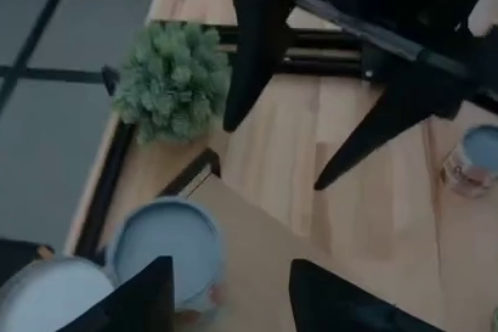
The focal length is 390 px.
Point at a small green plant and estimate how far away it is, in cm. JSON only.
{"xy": [173, 85], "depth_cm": 42.0}
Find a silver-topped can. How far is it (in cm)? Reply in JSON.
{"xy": [488, 153], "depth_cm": 41.9}
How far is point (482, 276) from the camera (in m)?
0.41
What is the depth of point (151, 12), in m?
0.66
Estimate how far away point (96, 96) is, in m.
1.74
